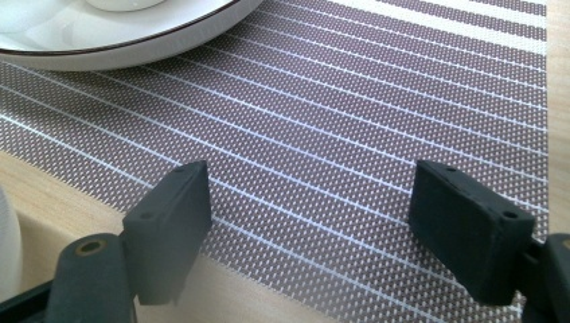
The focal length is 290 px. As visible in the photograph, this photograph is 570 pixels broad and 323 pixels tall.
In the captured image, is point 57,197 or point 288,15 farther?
point 288,15

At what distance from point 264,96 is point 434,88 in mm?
80

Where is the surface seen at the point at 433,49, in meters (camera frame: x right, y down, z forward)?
(0.076, -0.057, 0.149)

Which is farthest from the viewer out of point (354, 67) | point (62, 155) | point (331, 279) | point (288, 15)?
point (288, 15)

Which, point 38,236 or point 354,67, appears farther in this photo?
point 354,67

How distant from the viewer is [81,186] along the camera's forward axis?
0.370 feet

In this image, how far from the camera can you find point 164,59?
5.79 inches

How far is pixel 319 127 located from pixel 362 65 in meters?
0.044

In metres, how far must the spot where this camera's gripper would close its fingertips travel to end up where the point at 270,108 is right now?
0.038

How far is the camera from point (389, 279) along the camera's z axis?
0.095 meters

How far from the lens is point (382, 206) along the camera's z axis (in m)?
0.107

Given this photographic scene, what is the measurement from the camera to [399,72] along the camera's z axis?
0.141 meters

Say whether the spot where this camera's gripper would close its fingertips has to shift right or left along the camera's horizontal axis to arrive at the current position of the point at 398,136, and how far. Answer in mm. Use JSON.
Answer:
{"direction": "right", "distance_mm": 39}

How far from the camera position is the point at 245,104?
0.434ft

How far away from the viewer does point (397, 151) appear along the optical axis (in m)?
0.119

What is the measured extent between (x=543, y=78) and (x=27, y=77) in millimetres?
249

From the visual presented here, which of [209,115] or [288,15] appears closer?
[209,115]

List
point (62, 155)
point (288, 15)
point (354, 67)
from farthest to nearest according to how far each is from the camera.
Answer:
point (288, 15) → point (354, 67) → point (62, 155)

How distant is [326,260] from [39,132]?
13.2 cm

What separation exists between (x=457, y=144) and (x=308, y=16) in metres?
0.103

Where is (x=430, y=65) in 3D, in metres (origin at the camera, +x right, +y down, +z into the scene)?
(0.072, -0.047, 0.143)

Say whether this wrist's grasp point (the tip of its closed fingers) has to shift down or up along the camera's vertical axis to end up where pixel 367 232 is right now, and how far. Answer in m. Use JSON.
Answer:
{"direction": "down", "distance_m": 0.019}

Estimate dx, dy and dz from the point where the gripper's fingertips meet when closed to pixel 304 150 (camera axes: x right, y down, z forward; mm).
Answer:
(-1, -11, 8)

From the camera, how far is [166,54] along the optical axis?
0.117 metres

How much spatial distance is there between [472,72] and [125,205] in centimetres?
16.5

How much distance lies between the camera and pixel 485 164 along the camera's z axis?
115mm

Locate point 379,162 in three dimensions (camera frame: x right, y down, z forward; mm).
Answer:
(38, 1, 117)
